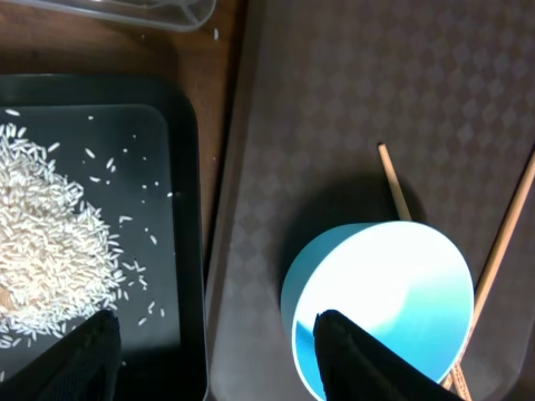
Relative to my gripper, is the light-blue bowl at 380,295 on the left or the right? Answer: Right
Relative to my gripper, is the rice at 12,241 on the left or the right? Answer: Left
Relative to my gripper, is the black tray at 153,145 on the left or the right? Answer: Left
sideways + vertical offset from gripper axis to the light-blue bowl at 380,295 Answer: Right: 11.8cm and down: 10.1cm
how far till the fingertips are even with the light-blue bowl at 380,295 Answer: 13.0cm
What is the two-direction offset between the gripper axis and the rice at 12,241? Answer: Left: 10.4cm and down: 2.8cm
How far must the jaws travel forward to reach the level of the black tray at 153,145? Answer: 13.1cm
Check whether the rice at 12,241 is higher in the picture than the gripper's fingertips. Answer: Yes
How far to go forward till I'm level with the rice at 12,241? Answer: 8.7cm
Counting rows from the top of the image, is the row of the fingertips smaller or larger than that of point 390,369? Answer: Smaller
